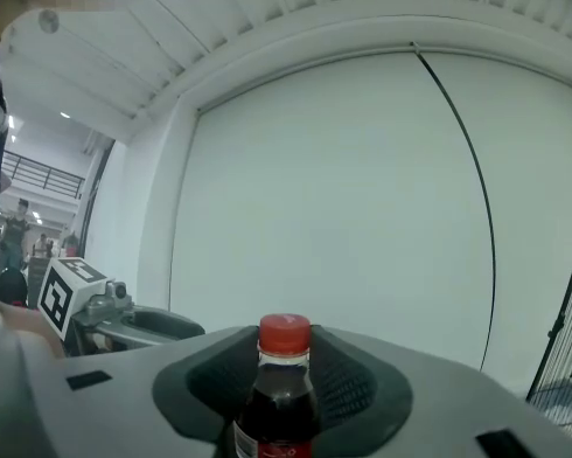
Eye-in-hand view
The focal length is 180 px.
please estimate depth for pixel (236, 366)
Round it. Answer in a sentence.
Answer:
Pixel (236, 366) lies at roughly 8cm from the camera.
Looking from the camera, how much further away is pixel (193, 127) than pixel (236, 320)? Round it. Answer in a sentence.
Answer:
Along the optical axis, pixel (193, 127) is offset behind pixel (236, 320) by 49cm.
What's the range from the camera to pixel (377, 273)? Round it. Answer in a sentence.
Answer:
The z-distance from the camera to pixel (377, 273) is 60cm.
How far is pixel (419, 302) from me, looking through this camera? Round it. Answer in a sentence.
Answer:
Relative to the camera, pixel (419, 302) sits at a depth of 52cm.
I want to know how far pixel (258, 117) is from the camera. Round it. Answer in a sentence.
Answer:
Pixel (258, 117) lies at roughly 100cm from the camera.
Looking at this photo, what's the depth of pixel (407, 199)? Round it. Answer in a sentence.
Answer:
The camera sees pixel (407, 199) at a depth of 61cm.
